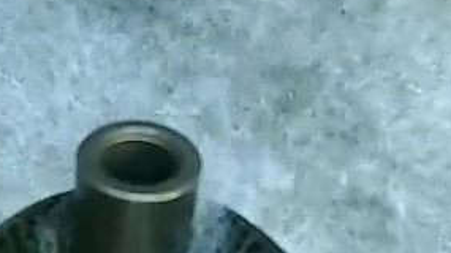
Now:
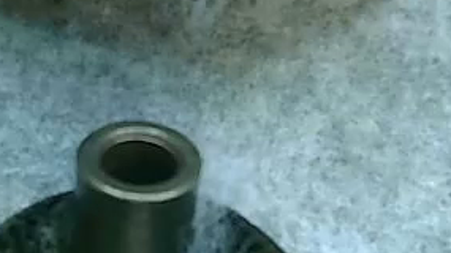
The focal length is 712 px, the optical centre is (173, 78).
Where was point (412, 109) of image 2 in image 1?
out of view
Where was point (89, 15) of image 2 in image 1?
out of view
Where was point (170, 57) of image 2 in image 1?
out of view
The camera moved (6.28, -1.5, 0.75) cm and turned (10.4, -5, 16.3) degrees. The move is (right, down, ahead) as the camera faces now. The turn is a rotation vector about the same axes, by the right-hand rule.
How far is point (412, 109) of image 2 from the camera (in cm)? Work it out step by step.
Match in image 1: out of view, so can't triangulate
Depth by eye ≈ 14.3 cm
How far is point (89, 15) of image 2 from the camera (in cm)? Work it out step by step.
Match in image 1: out of view, so can't triangulate
Depth by eye ≈ 14.5 cm
